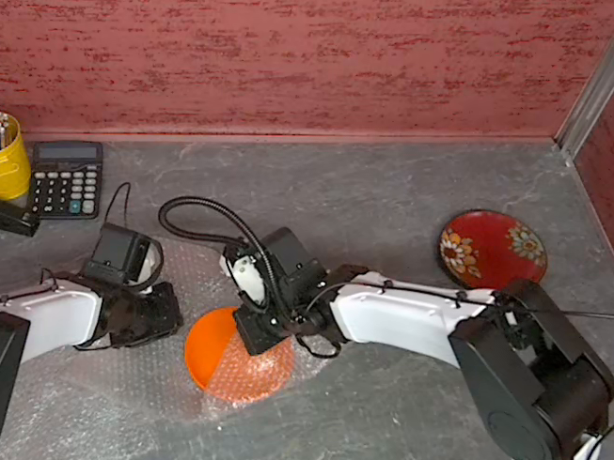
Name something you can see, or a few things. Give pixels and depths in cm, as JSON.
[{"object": "bubble wrapped pink plate", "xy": [95, 429], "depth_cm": 88.9}, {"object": "black calculator", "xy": [65, 179], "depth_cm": 114.7}, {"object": "yellow pen cup", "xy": [2, 175], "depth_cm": 108.3}, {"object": "black stapler", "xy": [18, 215], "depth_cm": 108.1}]
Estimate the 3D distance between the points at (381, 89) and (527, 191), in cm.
30.5
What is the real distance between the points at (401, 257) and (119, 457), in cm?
52.6
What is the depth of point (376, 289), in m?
0.686
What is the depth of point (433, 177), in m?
1.192
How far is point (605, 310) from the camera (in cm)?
102.0
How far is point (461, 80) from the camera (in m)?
1.162
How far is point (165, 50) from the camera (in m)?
1.109
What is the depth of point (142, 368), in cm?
93.4
